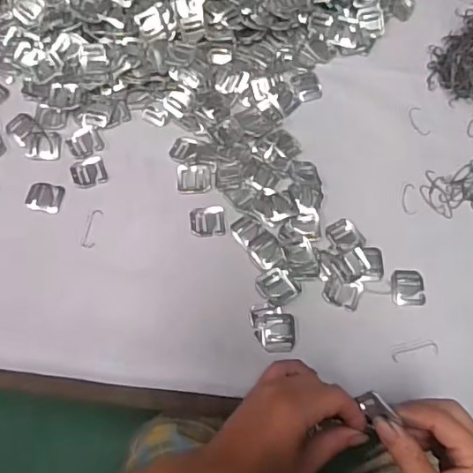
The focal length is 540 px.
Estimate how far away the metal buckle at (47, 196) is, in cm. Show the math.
Opposite edges: (27, 193), (63, 201)
Actual size ~ 3.7 cm
Apparent size = sqrt((63 - 27)**2 + (201 - 193)**2) = 37 px
Distance from the camera = focal length * actual size / apparent size = 540 * 3.7 / 37 = 54.0 cm
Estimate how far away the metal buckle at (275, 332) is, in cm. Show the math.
Opposite edges: (276, 310), (276, 353)
Actual size ~ 3.9 cm
Apparent size = 353 - 310 = 43 px
Distance from the camera = focal length * actual size / apparent size = 540 * 3.9 / 43 = 49.0 cm
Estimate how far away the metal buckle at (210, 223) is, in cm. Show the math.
Opposite edges: (189, 221), (226, 221)
Actual size ~ 3.7 cm
Apparent size = 226 - 189 = 37 px
Distance from the camera = focal length * actual size / apparent size = 540 * 3.7 / 37 = 54.0 cm
